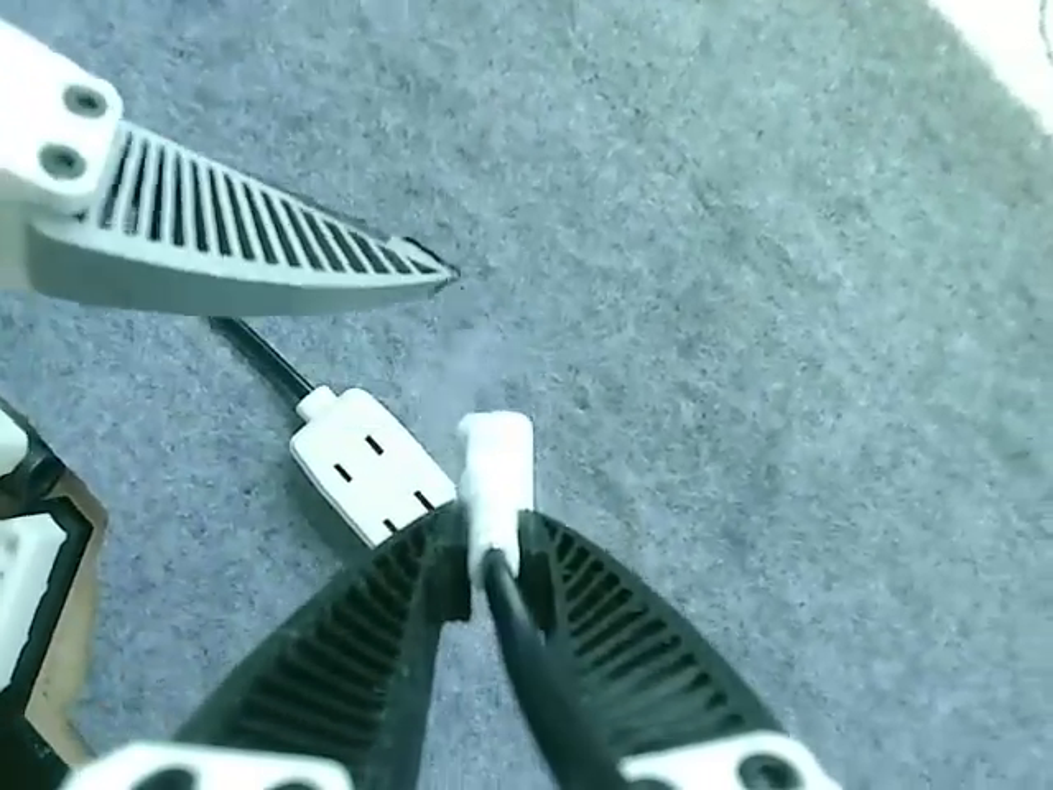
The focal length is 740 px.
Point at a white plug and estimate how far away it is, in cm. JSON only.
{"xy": [359, 456], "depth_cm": 21.7}
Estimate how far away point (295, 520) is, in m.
0.229
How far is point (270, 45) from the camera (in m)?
0.238
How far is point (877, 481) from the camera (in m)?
0.242
